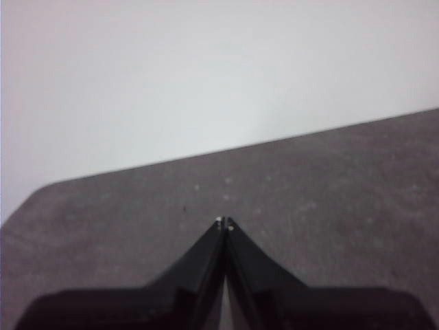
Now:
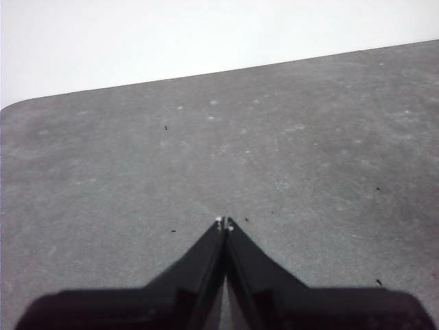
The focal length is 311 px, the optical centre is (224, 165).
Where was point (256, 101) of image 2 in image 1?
[268, 178]
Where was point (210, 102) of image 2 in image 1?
[225, 181]
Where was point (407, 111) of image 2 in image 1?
[414, 186]
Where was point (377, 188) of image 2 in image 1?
[393, 272]
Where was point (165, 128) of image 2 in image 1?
[183, 209]
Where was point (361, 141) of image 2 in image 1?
[373, 220]
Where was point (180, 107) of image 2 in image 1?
[197, 187]
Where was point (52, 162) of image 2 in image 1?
[78, 249]
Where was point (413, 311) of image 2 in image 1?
on the gripper
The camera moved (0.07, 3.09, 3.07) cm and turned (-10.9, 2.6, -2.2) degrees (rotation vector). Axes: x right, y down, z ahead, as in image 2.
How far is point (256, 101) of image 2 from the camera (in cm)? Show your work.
In image 1: (268, 178)
Lens distortion: small
With the camera's turn undone = (268, 178) rotated by (10.9, -2.6, 2.2) degrees = (255, 120)
Disparity in y = 120 - 101 = 19 px
Pixels from centre = 120 - 165 = -45 px
Depth = (focal length × move down - pixels from centre × move ahead) / disparity = (311 × 3.09 - (-45) × 3.07) / 19 = (960.99 - (-138.15)) / 19 = 1099.14 / 19 = 57.8 cm
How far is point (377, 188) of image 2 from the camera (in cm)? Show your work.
In image 1: (393, 272)
Lens distortion: small
With the camera's turn undone = (393, 272) rotated by (10.9, -2.6, 2.2) degrees = (365, 213)
Disparity in y = 213 - 188 = 25 px
Pixels from centre = 213 - 165 = 48 px
Depth = (focal length × move down - pixels from centre × move ahead) / disparity = (311 × 3.09 - 48 × 3.07) / 25 = (960.99 - 147.36) / 25 = 813.63 / 25 = 32.5 cm
